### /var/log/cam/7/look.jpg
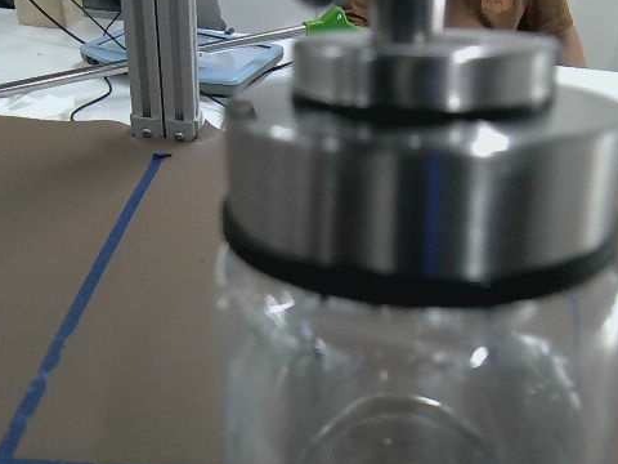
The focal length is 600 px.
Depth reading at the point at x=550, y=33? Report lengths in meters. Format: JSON {"value_m": 1.51}
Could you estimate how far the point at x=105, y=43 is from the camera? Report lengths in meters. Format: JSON {"value_m": 1.05}
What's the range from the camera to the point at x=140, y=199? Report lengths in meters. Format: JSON {"value_m": 0.53}
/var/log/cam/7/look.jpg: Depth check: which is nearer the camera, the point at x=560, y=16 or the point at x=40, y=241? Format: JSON {"value": "point at x=40, y=241"}
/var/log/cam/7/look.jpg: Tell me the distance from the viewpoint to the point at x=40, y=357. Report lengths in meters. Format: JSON {"value_m": 0.38}
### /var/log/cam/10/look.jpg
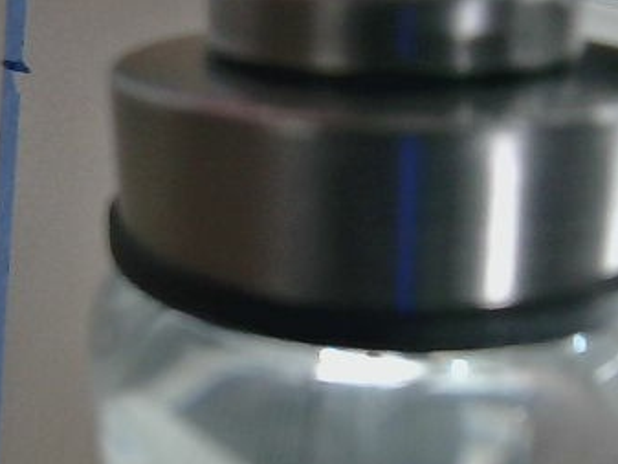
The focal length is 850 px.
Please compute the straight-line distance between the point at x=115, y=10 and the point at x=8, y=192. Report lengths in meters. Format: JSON {"value_m": 0.09}
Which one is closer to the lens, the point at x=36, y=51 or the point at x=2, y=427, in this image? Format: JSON {"value": "point at x=36, y=51"}
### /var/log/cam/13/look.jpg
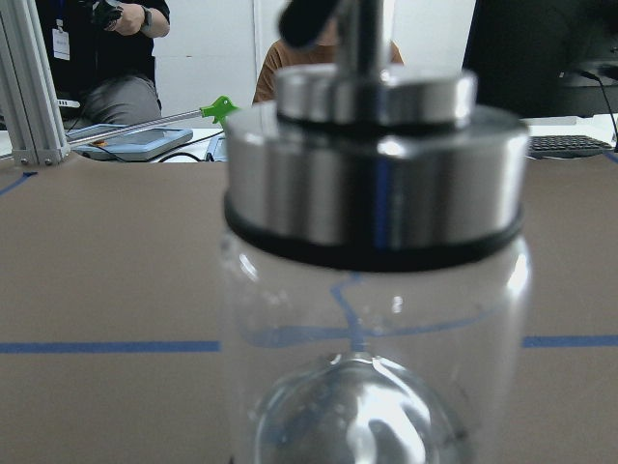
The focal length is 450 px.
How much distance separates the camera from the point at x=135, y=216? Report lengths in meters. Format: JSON {"value_m": 0.47}
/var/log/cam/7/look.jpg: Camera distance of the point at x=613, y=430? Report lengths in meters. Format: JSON {"value_m": 0.36}
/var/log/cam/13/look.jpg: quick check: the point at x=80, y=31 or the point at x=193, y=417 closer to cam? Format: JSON {"value": "point at x=193, y=417"}
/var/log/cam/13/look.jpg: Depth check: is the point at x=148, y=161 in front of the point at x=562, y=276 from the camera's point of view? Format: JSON {"value": false}
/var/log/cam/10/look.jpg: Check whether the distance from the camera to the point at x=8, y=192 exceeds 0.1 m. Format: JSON {"value": true}
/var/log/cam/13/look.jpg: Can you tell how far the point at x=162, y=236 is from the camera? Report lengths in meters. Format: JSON {"value_m": 0.43}
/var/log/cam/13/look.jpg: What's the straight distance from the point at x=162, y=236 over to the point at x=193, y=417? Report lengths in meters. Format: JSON {"value_m": 0.23}
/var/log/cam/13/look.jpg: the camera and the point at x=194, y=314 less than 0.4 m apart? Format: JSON {"value": true}
